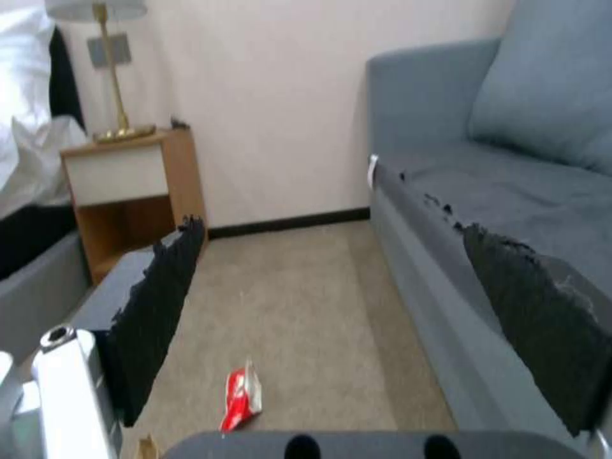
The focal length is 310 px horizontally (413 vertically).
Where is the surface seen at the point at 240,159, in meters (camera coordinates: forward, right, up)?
(1.496, -0.321, 0.258)

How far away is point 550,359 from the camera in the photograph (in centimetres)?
8.1

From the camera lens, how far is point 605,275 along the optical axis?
0.39 meters

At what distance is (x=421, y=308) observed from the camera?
2.415 ft

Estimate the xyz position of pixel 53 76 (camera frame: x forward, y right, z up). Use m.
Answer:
(1.325, -1.091, 0.498)

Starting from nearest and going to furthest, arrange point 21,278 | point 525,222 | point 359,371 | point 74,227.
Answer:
point 525,222, point 359,371, point 21,278, point 74,227

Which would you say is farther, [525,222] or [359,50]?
[359,50]

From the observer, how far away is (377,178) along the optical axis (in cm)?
107.5

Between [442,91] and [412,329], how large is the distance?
2.537ft

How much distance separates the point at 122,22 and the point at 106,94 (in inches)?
9.85

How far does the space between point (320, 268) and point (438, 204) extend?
633mm

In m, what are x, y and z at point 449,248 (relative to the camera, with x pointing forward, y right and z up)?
(0.556, 0.256, -0.024)

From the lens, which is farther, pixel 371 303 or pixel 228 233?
pixel 228 233

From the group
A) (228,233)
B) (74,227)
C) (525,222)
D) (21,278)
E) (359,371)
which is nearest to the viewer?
(525,222)

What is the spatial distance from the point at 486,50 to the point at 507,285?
1389mm

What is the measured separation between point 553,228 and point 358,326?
52.8cm

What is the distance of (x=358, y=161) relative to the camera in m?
1.50

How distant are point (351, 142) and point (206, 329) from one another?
0.91 m

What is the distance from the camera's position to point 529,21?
100.0cm

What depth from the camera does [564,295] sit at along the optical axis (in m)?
0.08

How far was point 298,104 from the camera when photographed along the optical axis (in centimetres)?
143.9

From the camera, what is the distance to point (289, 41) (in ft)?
4.51

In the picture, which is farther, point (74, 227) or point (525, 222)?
point (74, 227)
